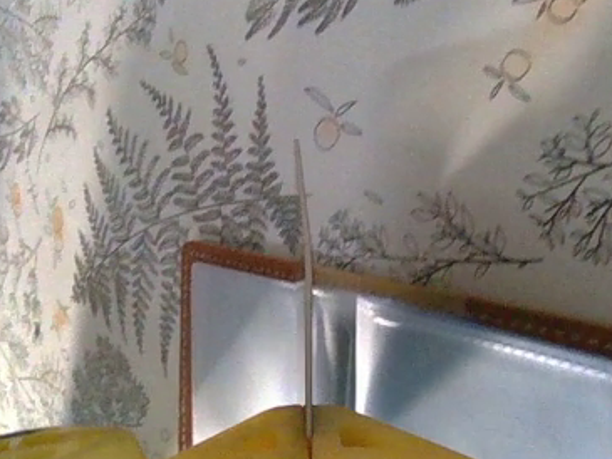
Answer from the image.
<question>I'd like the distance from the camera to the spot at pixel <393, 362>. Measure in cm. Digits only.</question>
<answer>14.0</answer>
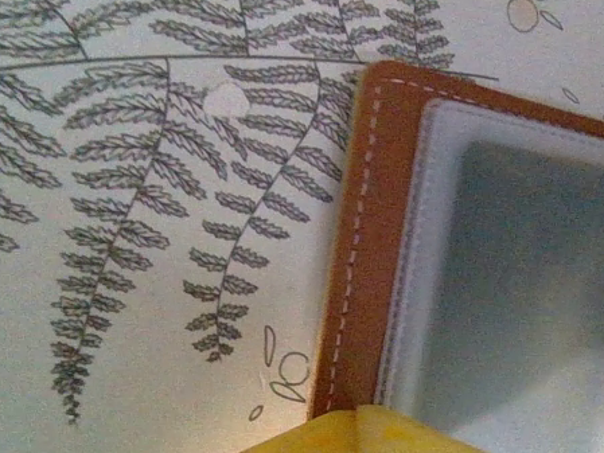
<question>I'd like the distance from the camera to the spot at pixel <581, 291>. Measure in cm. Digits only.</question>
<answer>10.7</answer>
